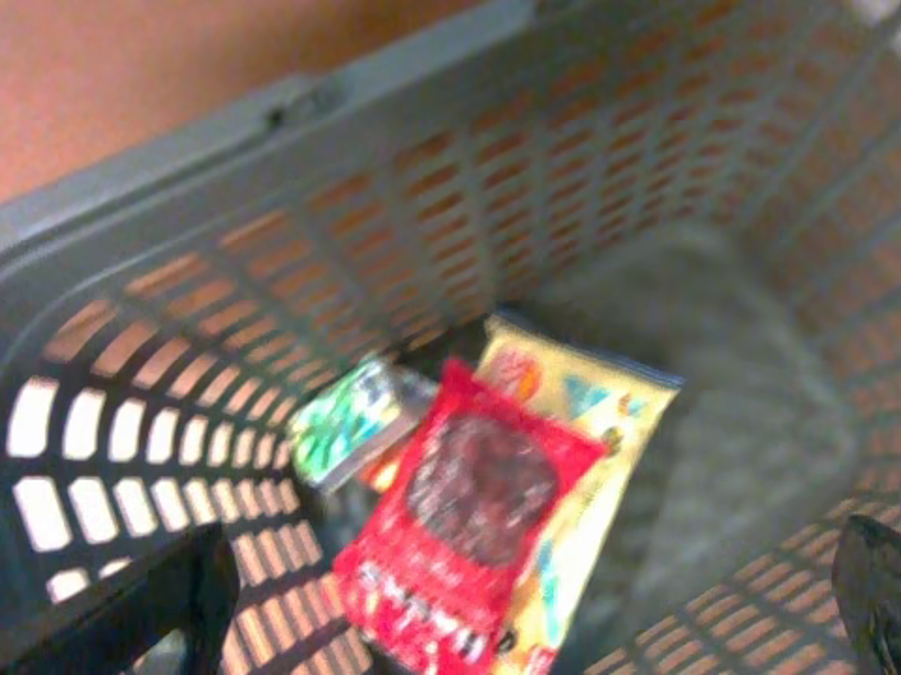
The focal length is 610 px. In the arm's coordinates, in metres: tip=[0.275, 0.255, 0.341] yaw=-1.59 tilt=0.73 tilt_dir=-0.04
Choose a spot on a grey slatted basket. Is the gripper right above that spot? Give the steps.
Grey slatted basket: at (791, 190)
Spot straight below the gripper: (529, 522)
Gap right in the picture ≈ 0.159 m
Gap up in the picture ≈ 0.199 m
Picture right, in the arm's axes = (cos(yaw), sin(yaw)) = (cos(-1.59), sin(-1.59)) = (-0.019, -1.000)
Picture up, in the arm's axes = (-sin(yaw), cos(yaw)) = (1.000, -0.019)
Move = gap right × picture right + gap up × picture up = 0.159 × (-0.019, -1.000) + 0.199 × (1.000, -0.019) = (0.196, -0.163) m
New position = tip + move = (0.275, 0.255) + (0.196, -0.163) = (0.471, 0.092) m
Distance to move = √(0.196² + (-0.163)²) = 0.255 m
Lined up (within 0.02 m)? 0.255 ≥ 0.02, so no
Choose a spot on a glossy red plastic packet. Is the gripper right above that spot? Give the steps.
Glossy red plastic packet: at (432, 565)
Spot straight below the gripper: (529, 522)
Gap right in the picture ≈ -0.055 m
Gap up in the picture ≈ -0.025 m
Picture right, in the arm's axes = (cos(yaw), sin(yaw)) = (cos(-1.59), sin(-1.59)) = (-0.019, -1.000)
Picture up, in the arm's axes = (-sin(yaw), cos(yaw)) = (1.000, -0.019)
Move = gap right × picture right + gap up × picture up = -0.055 × (-0.019, -1.000) + (-0.025) × (1.000, -0.019) = (-0.024, 0.055) m
New position = tip + move = (0.275, 0.255) + (-0.024, 0.055) = (0.251, 0.310) m
Distance to move = √((-0.024)² + 0.055²) = 0.060 m
Lined up (within 0.02 m)? 0.060 ≥ 0.02, so no
